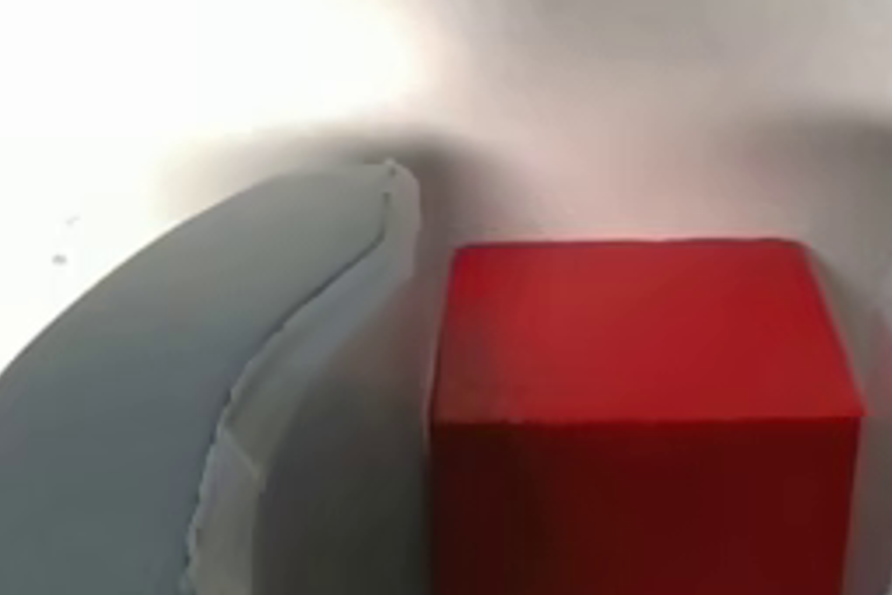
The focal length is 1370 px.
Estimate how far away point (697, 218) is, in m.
0.154
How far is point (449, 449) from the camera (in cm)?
12.2
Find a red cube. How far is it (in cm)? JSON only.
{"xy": [648, 407], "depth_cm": 12.1}
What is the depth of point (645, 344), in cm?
13.1
